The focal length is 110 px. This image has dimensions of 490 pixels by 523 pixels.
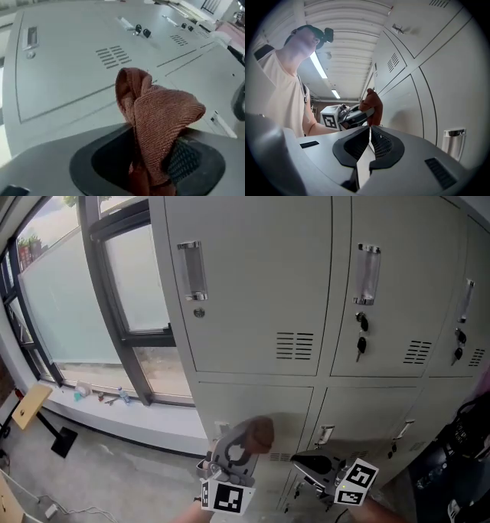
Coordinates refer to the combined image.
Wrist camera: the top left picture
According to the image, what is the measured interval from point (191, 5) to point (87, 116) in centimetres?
625.8

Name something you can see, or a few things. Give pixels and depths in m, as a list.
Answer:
- cloth (154, 123): 0.090 m

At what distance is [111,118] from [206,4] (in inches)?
254.35

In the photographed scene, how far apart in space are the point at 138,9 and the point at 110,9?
15.4 centimetres

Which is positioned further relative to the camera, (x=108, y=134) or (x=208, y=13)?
(x=208, y=13)

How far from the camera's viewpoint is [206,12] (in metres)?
3.361

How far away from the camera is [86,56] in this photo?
0.758 feet

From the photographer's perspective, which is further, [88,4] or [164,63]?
[88,4]

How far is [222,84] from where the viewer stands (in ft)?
0.912

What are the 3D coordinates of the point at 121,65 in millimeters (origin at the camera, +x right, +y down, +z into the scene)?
(-3, -68, 236)

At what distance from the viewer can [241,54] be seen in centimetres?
72.9

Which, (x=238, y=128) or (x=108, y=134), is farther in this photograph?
(x=238, y=128)

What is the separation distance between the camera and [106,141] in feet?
0.272

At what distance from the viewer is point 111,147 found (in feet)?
0.280

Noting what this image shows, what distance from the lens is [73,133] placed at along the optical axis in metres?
0.163

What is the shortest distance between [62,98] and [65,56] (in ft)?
0.323

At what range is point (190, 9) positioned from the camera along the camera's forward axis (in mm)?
3594

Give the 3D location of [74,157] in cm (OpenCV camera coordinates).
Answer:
(-2.8, 3.5, 6.4)
